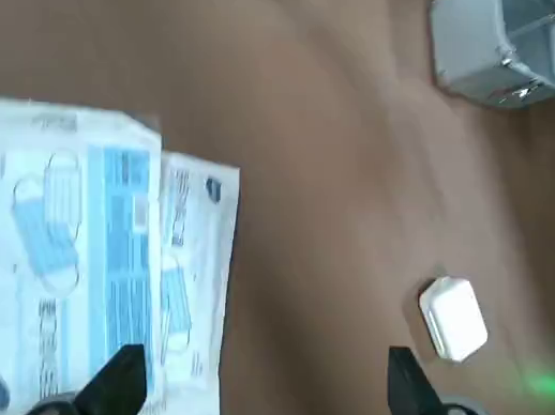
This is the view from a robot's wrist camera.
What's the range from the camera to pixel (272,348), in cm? 44.6 centimeters.
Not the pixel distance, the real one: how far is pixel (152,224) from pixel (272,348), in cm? 19.0 centimeters.
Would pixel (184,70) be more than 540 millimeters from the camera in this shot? No.
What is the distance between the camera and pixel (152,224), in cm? 36.6 centimeters.
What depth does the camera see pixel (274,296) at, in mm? 455 millimeters.
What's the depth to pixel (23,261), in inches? 12.3 inches.
